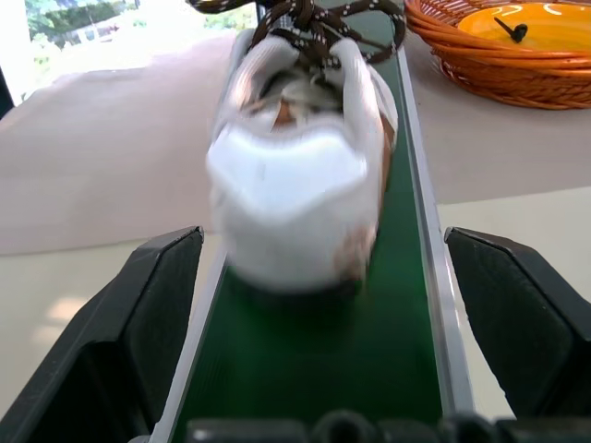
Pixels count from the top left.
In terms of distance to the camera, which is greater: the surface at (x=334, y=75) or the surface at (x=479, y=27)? surface at (x=479, y=27)
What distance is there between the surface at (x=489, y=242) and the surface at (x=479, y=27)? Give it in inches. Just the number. 16.0
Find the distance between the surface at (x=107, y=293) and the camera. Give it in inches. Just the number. 2.6
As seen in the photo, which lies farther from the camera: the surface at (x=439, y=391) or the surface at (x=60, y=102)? surface at (x=60, y=102)
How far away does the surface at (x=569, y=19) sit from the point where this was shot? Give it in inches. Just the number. 15.3
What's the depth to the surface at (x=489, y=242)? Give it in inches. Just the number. 3.3
